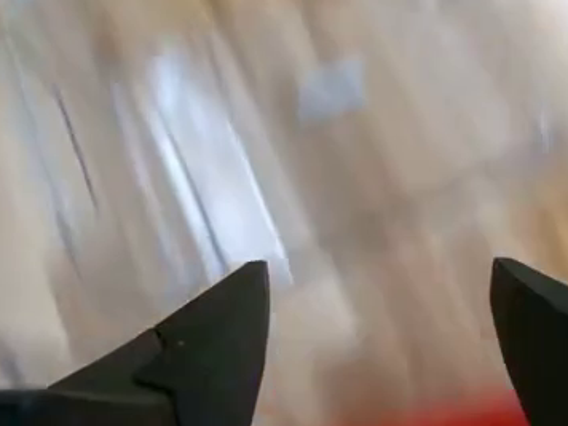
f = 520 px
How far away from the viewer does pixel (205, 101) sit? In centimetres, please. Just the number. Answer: 30.4
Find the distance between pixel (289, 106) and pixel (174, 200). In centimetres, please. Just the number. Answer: 8.5
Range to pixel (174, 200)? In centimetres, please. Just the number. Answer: 28.9
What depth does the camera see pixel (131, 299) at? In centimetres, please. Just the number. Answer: 27.7
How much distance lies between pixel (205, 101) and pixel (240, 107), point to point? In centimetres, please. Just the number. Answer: 2.1
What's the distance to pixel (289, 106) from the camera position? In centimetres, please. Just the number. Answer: 30.2
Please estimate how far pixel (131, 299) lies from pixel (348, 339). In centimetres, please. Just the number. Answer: 11.4
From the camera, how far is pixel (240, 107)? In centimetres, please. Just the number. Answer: 30.2
